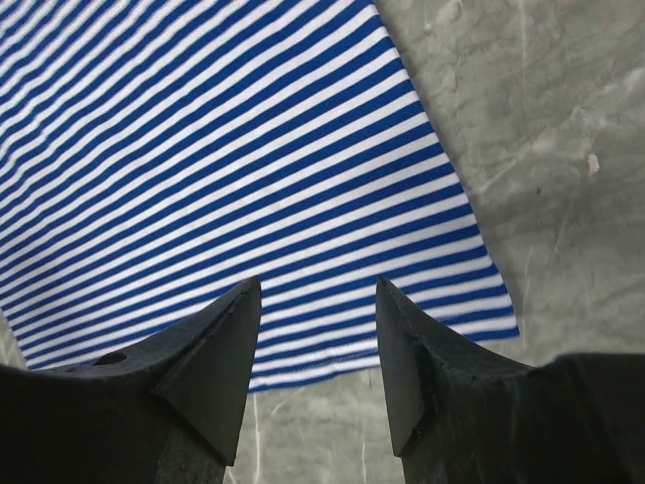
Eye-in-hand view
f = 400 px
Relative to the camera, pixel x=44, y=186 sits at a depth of twenty-eight centimetres.
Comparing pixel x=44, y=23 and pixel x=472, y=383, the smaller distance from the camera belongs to pixel x=472, y=383.
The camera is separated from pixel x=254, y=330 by fourteen centimetres.
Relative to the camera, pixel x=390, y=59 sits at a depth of seventeen centimetres.
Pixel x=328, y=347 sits twenty-three centimetres from the camera.
